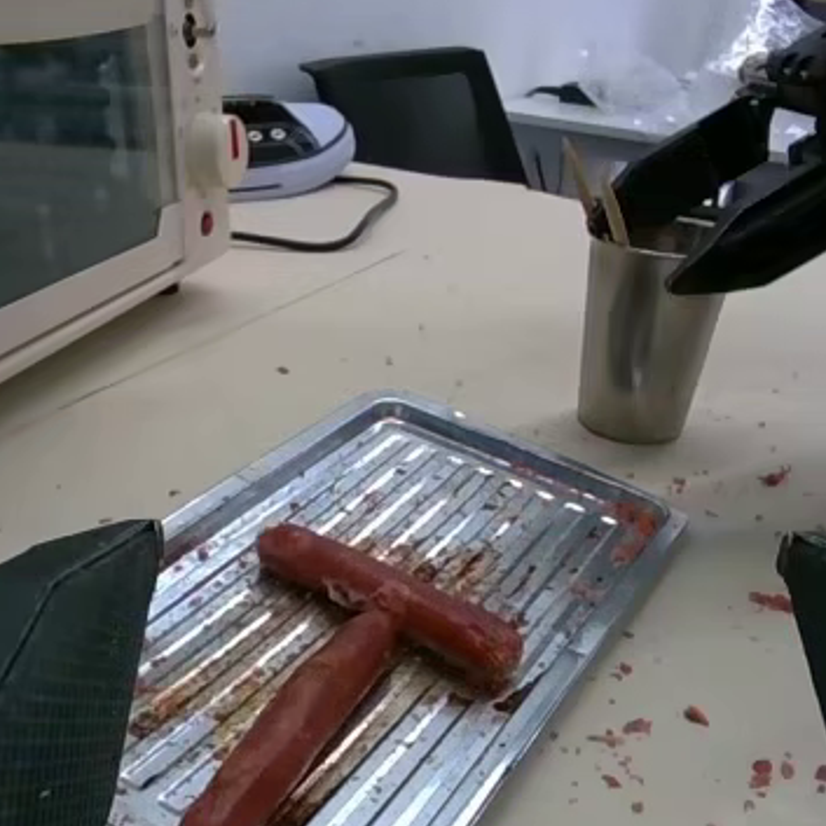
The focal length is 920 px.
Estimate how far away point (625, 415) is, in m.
0.39
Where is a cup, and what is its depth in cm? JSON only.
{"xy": [646, 340], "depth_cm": 36.6}
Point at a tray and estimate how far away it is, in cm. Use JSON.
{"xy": [532, 534], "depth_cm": 32.2}
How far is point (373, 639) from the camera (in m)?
0.25
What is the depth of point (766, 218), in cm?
30.9
